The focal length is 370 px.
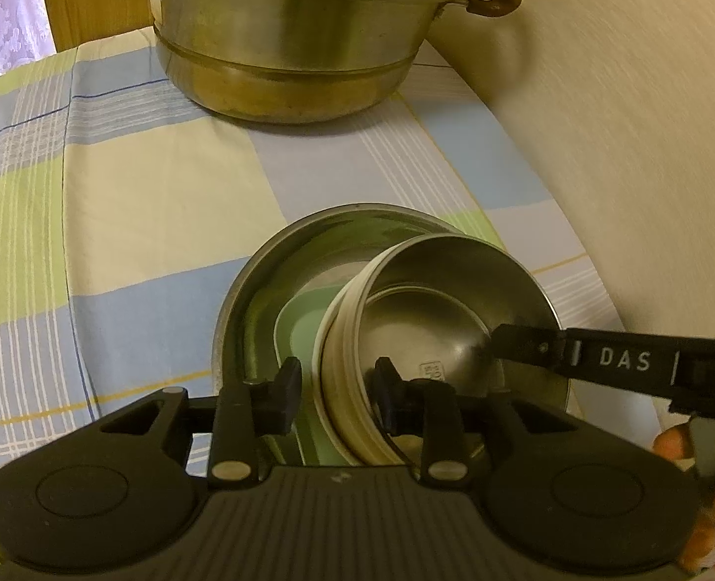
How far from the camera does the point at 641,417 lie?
11.41 inches

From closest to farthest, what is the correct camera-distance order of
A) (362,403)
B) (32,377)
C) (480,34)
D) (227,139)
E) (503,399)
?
(503,399) < (362,403) < (32,377) < (227,139) < (480,34)

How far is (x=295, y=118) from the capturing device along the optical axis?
0.914 feet

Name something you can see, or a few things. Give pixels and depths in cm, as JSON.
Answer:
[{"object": "wall", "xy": [621, 135], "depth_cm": 27.4}, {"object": "checked tablecloth", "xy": [161, 220], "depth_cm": 23.9}, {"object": "big steel pot", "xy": [290, 56], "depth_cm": 21.8}]

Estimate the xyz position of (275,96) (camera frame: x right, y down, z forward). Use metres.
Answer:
(-0.062, -0.149, 0.251)

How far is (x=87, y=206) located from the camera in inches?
8.80

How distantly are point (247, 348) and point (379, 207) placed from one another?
12.7 centimetres

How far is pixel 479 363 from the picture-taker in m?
0.19

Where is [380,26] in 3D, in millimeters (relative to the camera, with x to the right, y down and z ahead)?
(19, -186, 212)

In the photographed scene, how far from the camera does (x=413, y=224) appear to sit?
252 mm

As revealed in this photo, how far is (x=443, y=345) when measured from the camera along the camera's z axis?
0.640 ft

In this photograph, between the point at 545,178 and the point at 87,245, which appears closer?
the point at 87,245

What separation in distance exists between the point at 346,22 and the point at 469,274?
7.15 inches

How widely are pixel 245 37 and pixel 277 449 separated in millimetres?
262

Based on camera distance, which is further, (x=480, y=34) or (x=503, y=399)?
(x=480, y=34)

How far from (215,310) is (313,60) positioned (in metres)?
0.19

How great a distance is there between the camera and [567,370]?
13.1 cm

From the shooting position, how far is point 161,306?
0.22m
